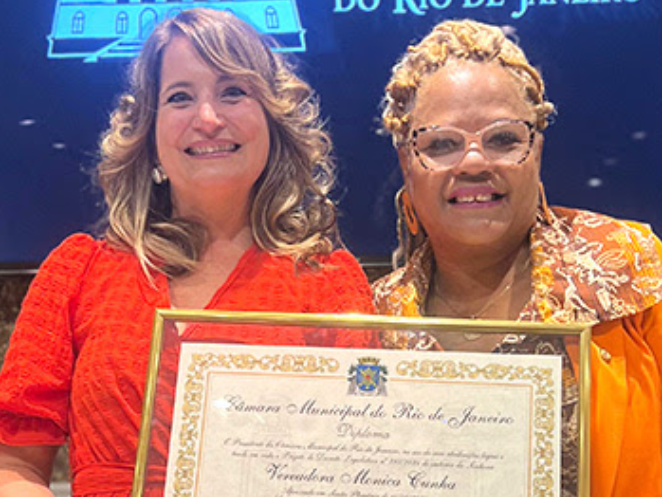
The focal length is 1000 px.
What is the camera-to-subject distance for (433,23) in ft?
10.1

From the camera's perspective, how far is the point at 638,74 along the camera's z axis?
9.98ft

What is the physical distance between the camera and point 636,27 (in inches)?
120

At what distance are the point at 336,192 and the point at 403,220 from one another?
153cm

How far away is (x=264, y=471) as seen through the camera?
1.15 metres

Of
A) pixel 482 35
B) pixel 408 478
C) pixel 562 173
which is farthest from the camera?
pixel 562 173

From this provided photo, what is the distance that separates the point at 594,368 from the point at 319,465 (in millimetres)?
387

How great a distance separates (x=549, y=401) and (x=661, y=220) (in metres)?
2.08

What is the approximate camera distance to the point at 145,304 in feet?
4.60

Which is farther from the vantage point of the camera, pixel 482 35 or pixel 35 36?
pixel 35 36

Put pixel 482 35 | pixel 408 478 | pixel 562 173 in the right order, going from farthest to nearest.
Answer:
1. pixel 562 173
2. pixel 482 35
3. pixel 408 478

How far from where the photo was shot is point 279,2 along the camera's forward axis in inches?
120

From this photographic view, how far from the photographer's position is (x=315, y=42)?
3.08 meters

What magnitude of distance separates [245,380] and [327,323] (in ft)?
0.39

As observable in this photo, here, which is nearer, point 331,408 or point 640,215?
point 331,408

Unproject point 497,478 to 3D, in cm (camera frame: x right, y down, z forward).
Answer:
(19, 26, 112)

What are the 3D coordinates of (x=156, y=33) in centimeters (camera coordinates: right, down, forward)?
(-25, -31, 147)

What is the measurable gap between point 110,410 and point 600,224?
2.36 ft

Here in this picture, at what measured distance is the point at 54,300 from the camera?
1399mm

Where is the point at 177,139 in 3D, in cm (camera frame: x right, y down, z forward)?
(-22, -15, 143)

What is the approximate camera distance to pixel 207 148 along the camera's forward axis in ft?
4.69

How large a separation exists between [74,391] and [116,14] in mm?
1920

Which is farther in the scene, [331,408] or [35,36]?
[35,36]
